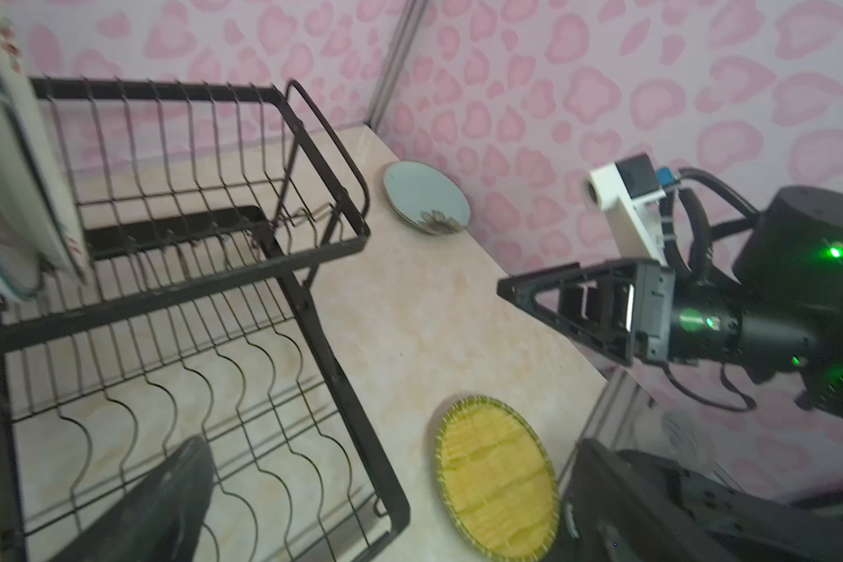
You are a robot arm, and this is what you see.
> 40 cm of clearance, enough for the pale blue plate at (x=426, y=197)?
Yes.
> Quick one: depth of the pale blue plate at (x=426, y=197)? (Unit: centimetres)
I'd estimate 81.0 cm.
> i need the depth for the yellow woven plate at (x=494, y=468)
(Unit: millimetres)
Looks like 492 mm.
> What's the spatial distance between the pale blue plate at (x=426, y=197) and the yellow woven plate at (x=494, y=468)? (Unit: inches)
Best guess: 19.2 in.
